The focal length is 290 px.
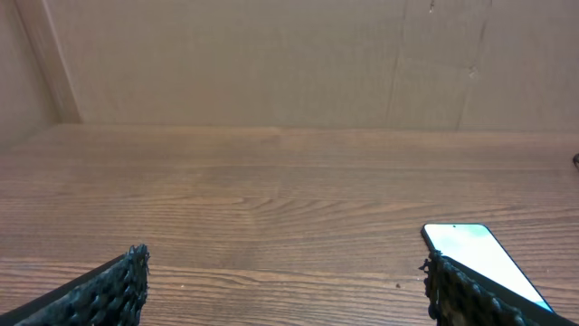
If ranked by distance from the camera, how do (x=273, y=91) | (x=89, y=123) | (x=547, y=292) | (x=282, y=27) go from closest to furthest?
(x=547, y=292) < (x=282, y=27) < (x=273, y=91) < (x=89, y=123)

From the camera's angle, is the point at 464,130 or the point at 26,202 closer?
the point at 26,202

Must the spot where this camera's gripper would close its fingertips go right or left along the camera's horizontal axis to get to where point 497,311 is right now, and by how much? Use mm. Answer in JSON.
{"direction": "right", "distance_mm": 47}

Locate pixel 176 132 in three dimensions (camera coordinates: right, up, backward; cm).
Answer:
(-23.3, 6.3, -60.3)

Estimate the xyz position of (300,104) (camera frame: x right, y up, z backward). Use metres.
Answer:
(0.021, 0.120, -0.598)

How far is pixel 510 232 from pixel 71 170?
0.635 metres

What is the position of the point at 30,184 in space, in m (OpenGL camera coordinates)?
(-0.395, -0.031, -0.442)

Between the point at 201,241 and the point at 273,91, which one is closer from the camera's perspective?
the point at 201,241

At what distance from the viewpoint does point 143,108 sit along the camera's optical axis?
0.621 metres

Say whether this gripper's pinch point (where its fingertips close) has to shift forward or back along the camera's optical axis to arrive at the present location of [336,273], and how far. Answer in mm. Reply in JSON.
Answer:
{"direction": "forward", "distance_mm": 200}

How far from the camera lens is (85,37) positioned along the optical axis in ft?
1.836

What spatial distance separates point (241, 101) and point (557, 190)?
21.37 inches

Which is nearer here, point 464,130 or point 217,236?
point 217,236

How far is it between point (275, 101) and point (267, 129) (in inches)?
2.34

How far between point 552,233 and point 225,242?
1.252 feet

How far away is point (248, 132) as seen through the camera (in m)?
0.600

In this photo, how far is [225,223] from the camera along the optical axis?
0.363m

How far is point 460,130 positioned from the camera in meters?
0.600

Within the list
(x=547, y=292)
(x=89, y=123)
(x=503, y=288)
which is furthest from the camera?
(x=89, y=123)

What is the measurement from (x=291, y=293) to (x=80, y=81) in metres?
0.616

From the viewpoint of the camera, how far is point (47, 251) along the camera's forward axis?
1.064 ft

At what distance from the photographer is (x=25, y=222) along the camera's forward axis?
1.202 feet

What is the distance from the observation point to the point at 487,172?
460 mm

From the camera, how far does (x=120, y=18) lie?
0.541 meters

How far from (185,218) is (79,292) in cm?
32.0

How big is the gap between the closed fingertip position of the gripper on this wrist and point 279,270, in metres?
0.219

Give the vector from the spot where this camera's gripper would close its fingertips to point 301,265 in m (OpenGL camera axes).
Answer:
(0.013, -0.072, -0.210)
